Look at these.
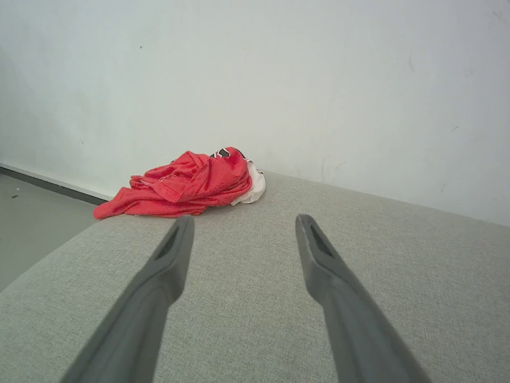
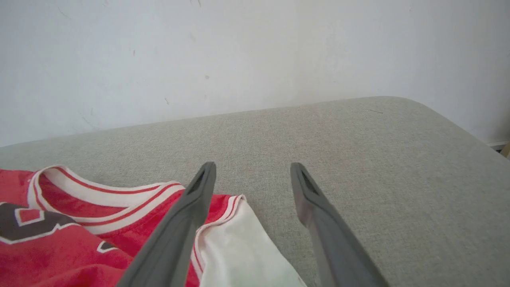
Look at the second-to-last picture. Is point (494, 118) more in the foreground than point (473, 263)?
no

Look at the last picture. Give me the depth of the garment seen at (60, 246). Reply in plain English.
Around 15.5 centimeters.

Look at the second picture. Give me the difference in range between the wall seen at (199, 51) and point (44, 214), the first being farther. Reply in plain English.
The gap is 27.9 centimeters.

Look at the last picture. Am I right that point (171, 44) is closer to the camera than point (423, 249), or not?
no

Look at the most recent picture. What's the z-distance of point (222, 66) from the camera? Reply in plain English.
It's 47.3 centimeters away.

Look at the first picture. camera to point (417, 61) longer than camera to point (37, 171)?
no

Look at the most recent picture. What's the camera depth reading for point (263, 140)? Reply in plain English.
I'd say 29.2 centimeters.

